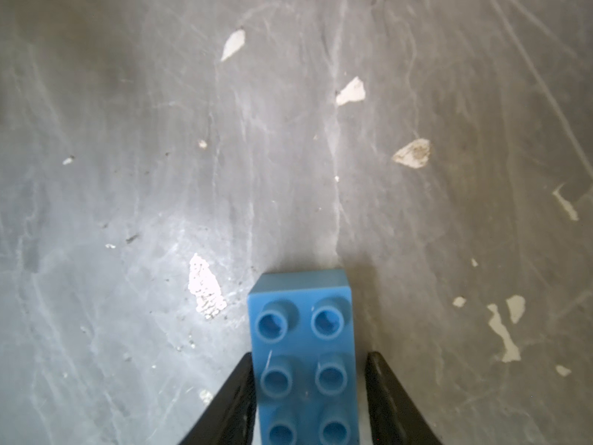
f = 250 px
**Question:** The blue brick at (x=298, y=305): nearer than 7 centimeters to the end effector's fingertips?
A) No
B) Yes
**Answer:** B

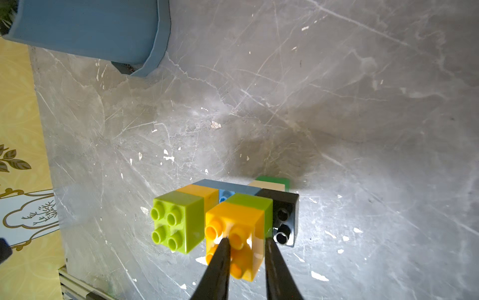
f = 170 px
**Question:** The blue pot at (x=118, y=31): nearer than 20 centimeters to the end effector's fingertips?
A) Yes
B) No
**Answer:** B

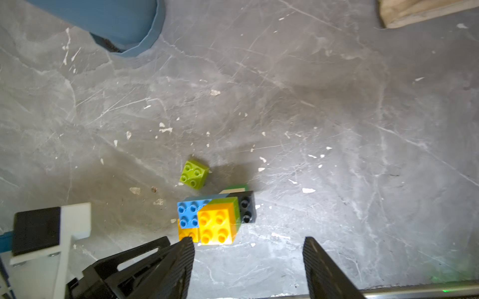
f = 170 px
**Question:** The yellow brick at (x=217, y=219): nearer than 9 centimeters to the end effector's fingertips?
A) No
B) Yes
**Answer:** B

